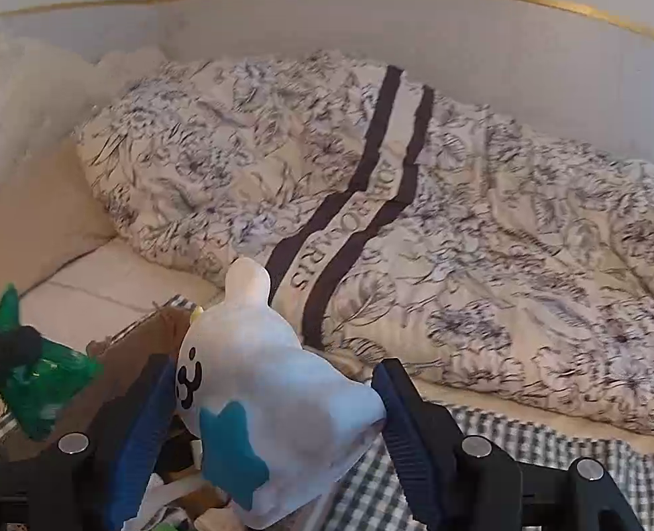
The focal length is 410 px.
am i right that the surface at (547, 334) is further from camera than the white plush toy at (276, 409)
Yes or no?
Yes
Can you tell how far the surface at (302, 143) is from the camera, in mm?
About 793 mm
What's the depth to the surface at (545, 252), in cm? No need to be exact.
About 66 cm
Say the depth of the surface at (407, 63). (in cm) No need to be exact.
About 109 cm
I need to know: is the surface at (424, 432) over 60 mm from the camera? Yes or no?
Yes
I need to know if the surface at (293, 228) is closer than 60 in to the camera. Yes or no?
Yes
